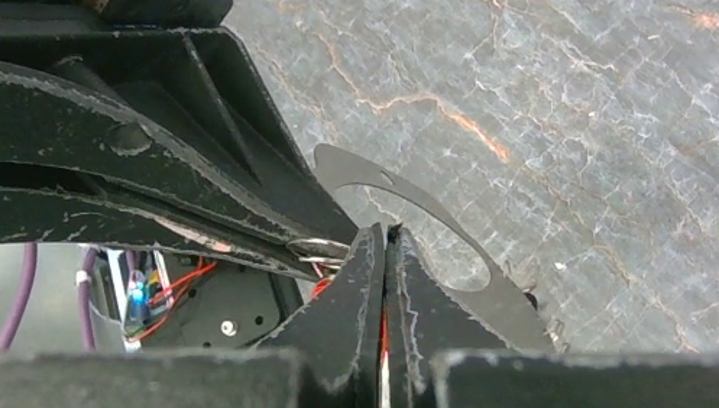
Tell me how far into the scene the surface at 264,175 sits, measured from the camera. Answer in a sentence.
Relative to the camera, the surface at 264,175 sits at a depth of 0.174 m.
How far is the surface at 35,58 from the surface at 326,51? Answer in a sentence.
The actual distance between the surface at 35,58 and the surface at 326,51 is close to 0.380 m.
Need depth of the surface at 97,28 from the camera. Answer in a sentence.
In camera coordinates, the surface at 97,28 has a depth of 0.140 m.
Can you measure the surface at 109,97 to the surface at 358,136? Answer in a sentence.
The direct distance between the surface at 109,97 and the surface at 358,136 works out to 0.332 m.
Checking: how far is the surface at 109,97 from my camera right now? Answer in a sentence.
The surface at 109,97 is at a depth of 0.130 m.
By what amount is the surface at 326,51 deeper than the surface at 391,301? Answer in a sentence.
The additional distance from the camera to the surface at 326,51, beyond the surface at 391,301, is 0.395 m.
